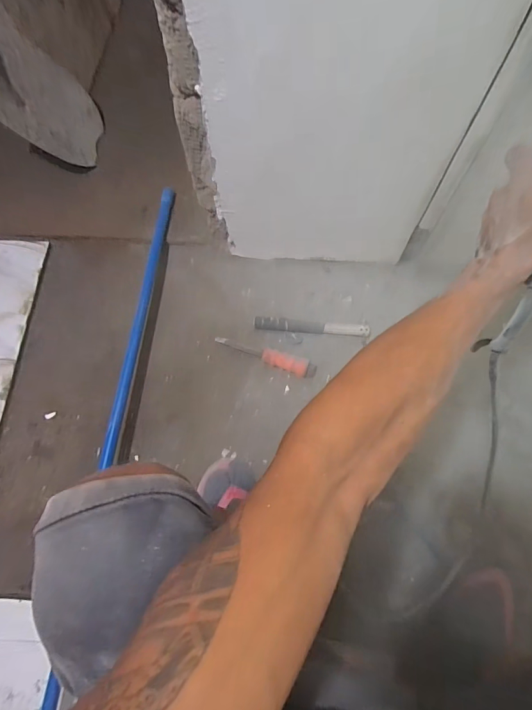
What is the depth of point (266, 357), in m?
0.710
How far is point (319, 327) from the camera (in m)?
0.726
